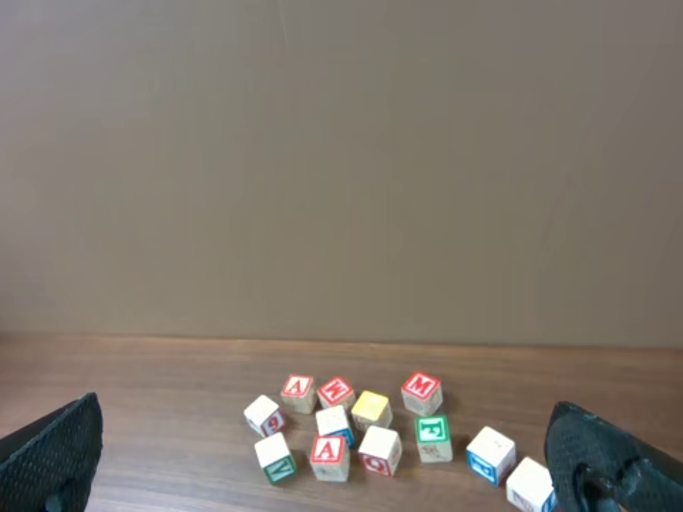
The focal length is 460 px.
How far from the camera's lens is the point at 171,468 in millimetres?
500

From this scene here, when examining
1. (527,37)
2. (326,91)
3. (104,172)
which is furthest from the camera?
(104,172)

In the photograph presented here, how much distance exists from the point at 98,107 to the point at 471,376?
51.4 cm

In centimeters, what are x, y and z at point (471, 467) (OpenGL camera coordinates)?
(11.9, -19.4, -42.6)

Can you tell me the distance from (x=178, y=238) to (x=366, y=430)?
331 millimetres

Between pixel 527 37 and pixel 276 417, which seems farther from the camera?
pixel 276 417

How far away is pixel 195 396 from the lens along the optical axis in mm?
588

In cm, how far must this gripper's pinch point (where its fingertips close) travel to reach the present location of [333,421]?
39.8

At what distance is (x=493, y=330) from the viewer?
0.544 meters

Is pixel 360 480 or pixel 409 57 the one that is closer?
pixel 409 57

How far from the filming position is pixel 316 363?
0.593m

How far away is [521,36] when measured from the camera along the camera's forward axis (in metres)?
0.366

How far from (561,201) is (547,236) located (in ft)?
0.133

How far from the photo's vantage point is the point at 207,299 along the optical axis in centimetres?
64.2

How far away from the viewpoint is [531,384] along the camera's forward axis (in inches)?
19.34

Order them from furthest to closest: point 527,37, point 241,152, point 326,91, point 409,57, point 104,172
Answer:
point 104,172 → point 241,152 → point 326,91 → point 409,57 → point 527,37

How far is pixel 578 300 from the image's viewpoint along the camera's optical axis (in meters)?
0.492

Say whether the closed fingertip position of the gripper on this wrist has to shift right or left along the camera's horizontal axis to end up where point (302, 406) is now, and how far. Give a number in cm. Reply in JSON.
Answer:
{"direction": "left", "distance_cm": 4.1}

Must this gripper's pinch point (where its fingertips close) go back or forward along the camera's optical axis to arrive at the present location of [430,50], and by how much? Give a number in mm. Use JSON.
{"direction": "forward", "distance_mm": 293}

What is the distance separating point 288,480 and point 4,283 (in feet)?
2.037

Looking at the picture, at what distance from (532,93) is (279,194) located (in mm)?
267

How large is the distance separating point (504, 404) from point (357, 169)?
0.283 m

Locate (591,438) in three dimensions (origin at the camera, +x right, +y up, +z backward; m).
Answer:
(0.043, -0.032, -0.081)

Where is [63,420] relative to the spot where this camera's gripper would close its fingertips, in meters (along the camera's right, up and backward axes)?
(-0.045, 0.005, 0.016)

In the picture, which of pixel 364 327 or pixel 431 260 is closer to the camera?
pixel 431 260

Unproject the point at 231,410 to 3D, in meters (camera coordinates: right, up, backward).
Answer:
(-0.134, -0.187, -0.555)

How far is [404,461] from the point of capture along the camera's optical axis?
0.449 meters
